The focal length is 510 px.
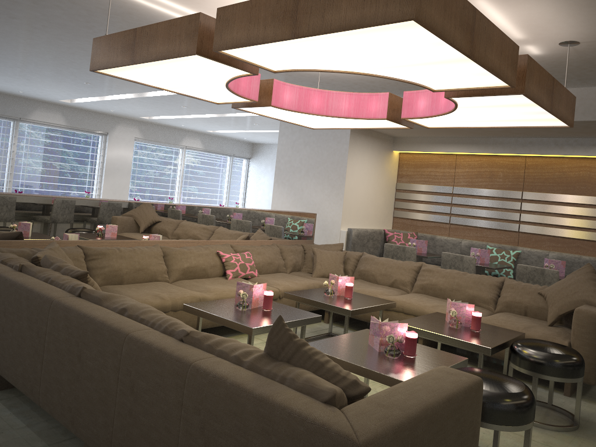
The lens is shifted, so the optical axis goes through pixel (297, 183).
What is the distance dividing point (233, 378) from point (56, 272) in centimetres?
166

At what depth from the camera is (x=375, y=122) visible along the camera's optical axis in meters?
4.51

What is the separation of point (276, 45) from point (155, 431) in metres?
1.71

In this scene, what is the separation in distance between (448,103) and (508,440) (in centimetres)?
216

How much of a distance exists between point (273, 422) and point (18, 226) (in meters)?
2.94

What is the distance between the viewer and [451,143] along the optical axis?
6.87 meters

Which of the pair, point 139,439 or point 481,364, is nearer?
point 139,439

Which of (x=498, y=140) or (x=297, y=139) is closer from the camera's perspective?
(x=498, y=140)

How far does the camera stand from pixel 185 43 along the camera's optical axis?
2.80 metres

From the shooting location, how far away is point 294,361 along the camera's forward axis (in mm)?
1697

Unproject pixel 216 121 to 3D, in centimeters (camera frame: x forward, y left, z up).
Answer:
(1034, 164, 123)

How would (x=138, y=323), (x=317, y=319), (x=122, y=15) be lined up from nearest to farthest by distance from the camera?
(x=138, y=323), (x=317, y=319), (x=122, y=15)

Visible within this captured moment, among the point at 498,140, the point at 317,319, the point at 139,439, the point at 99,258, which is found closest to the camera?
the point at 139,439

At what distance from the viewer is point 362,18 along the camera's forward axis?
6.72ft

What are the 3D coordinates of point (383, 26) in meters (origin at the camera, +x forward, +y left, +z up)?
(2.04, -0.34, 0.62)

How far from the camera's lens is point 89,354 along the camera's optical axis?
6.77 ft

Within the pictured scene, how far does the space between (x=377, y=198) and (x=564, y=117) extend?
3.78 meters

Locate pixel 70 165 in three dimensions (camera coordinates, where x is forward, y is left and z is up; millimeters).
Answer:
(10593, 4679, 370)

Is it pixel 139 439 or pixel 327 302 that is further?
pixel 327 302

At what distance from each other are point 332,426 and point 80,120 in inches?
410

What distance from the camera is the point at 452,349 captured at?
14.7 feet

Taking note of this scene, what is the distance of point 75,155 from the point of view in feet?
35.0

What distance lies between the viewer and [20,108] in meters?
9.64
